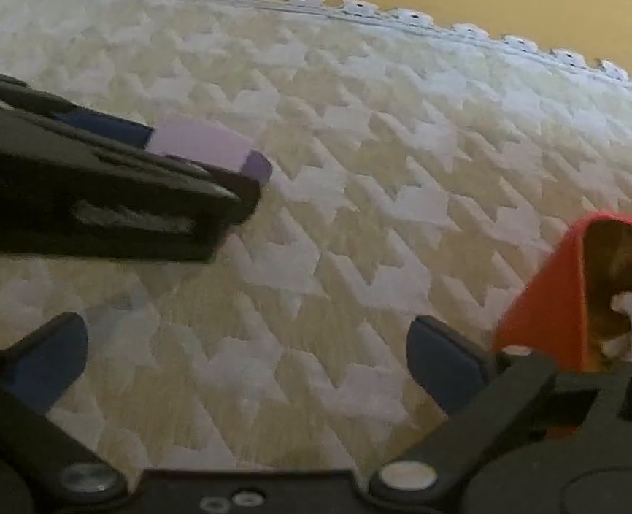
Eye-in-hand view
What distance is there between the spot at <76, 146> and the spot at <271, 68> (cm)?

19.1 cm

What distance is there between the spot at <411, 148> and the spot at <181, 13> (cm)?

16.4 cm

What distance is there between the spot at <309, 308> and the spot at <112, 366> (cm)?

7.4 cm

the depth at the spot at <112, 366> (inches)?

7.1 in

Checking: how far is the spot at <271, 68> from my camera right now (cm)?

27.2 cm

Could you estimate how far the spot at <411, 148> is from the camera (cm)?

24.9 cm

